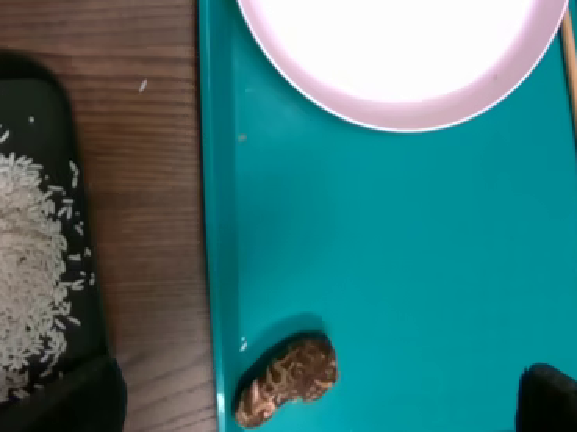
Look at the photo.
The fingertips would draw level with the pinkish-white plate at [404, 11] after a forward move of 8.9 in.
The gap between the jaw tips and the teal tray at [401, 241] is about 8.6 in.
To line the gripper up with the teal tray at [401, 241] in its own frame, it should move 1.9 in right and 3.3 in down.
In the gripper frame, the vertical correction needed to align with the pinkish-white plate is 1.7 in up.
